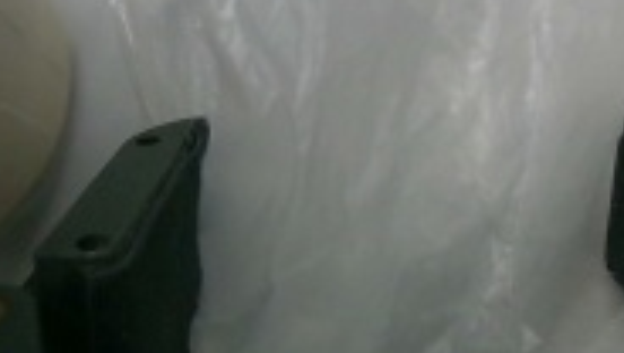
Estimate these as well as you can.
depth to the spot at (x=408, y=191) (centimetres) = 9.7
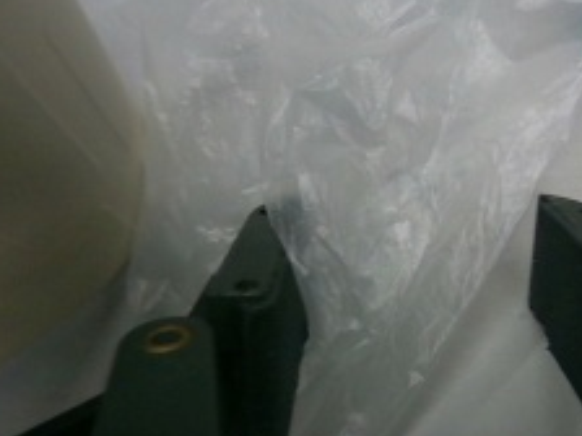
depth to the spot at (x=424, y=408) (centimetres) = 9.9
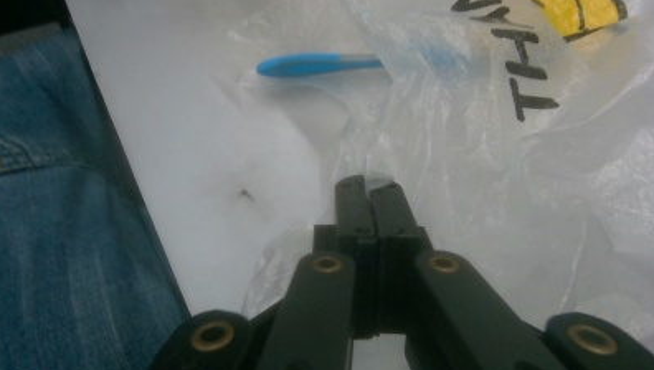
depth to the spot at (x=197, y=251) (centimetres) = 17.2
